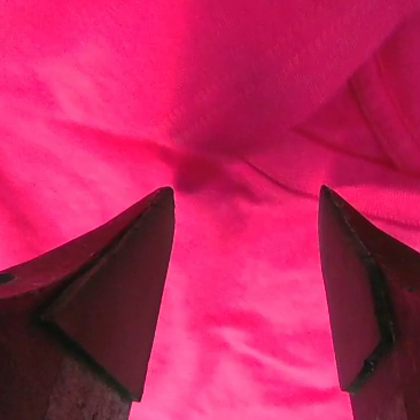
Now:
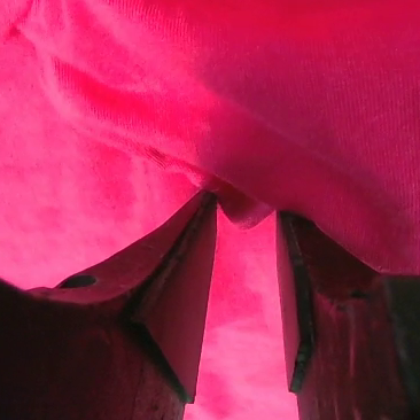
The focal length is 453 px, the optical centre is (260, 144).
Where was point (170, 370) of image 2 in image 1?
on the gripper
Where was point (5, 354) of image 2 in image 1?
on the gripper
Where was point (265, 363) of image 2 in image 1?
hidden
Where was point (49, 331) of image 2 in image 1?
on the gripper
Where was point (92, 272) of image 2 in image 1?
on the gripper
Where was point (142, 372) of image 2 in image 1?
on the gripper
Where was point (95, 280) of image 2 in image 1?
on the gripper
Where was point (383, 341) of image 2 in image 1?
on the gripper
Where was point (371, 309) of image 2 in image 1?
on the gripper
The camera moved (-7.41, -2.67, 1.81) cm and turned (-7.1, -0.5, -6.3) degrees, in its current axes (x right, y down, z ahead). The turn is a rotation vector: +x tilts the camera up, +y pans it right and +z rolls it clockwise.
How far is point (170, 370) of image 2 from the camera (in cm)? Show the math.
Same point in image 1: it moves with the camera, so can't triangulate
Estimated depth ≈ 8.2 cm
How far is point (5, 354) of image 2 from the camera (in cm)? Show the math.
Same point in image 1: it moves with the camera, so can't triangulate
Estimated depth ≈ 3.7 cm
